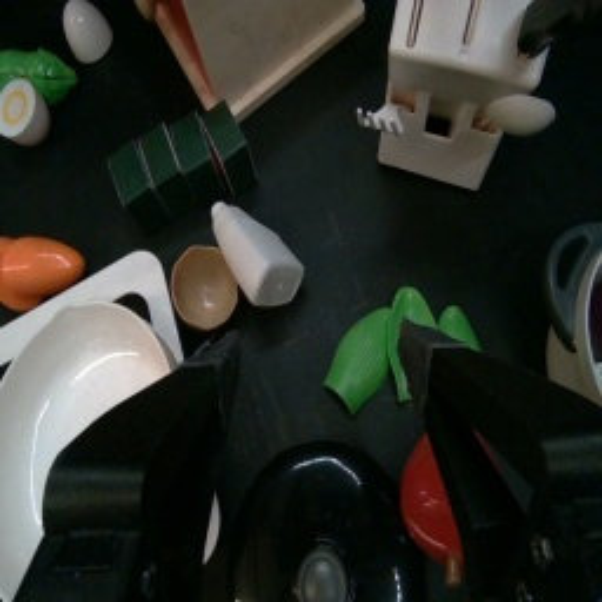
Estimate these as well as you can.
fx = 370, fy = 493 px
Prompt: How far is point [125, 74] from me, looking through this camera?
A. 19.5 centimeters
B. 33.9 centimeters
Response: B

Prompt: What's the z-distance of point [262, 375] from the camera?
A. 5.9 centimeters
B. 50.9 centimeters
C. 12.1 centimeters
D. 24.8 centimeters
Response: D

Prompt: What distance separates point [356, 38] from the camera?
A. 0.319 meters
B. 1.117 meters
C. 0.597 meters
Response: A

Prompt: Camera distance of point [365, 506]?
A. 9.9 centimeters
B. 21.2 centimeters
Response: B

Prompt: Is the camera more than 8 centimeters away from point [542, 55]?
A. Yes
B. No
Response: A

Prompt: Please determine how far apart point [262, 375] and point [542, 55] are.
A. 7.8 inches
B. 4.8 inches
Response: A

